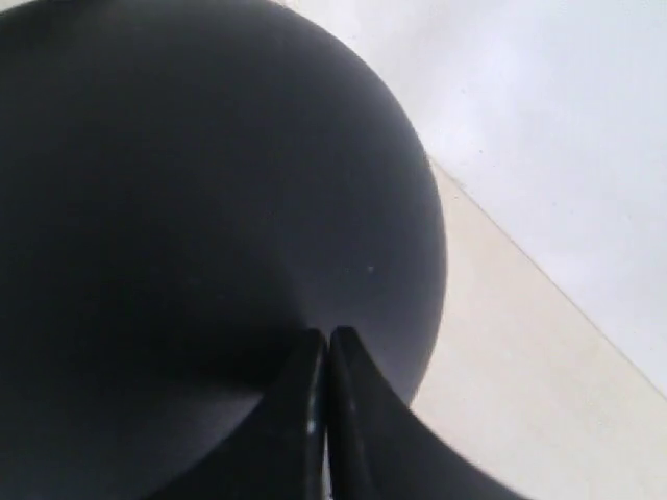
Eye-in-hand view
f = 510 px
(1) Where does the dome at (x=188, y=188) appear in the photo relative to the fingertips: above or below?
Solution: Above.
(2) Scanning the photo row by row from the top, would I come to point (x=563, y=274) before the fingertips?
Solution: Yes.
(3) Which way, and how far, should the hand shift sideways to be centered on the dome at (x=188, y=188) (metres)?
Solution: Left by 0.030 m.
